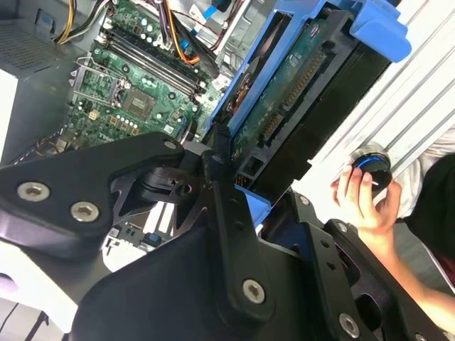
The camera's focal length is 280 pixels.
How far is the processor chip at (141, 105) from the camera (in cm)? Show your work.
Physical size ≈ 4.0 cm
Edges: (126, 98), (150, 110)
Size in pixels = √((150 - 126)² + (110 - 98)²) = 27 px
Distance from the camera = focal length · physical size / size in pixels = 280 · 4.0 / 27 = 41.5 cm
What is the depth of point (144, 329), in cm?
5.4
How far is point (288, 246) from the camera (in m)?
0.105
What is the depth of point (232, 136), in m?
0.142
